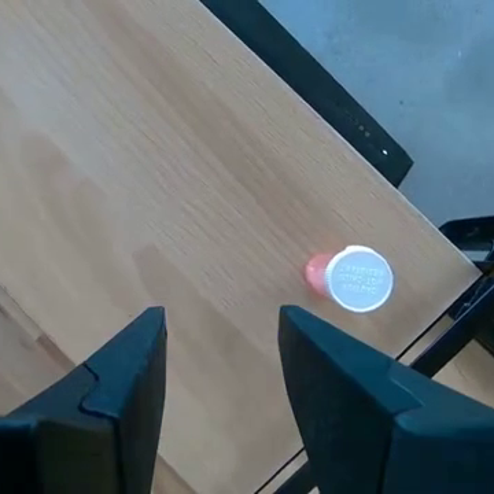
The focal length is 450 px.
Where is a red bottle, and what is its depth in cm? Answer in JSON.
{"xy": [354, 279], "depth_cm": 18.2}
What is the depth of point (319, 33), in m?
1.194
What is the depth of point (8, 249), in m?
0.256
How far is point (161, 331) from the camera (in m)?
0.091
